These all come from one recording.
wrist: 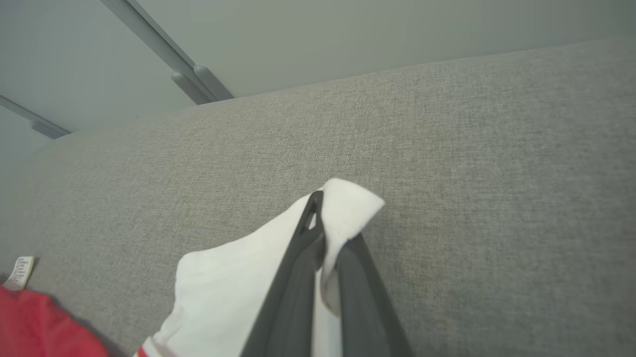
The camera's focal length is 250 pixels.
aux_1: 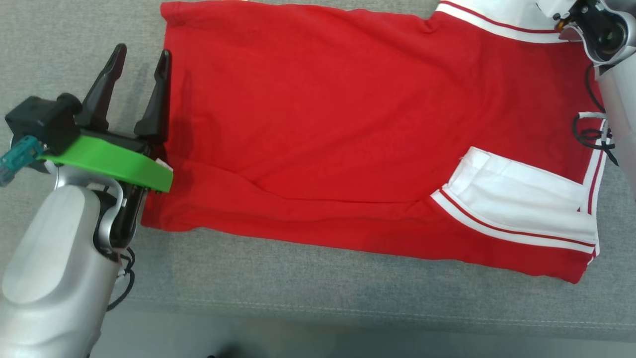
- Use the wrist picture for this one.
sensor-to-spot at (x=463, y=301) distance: 8.5 cm
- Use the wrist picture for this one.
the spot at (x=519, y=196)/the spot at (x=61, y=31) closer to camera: the spot at (x=519, y=196)
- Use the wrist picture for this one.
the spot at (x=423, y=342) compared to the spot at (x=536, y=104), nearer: the spot at (x=423, y=342)
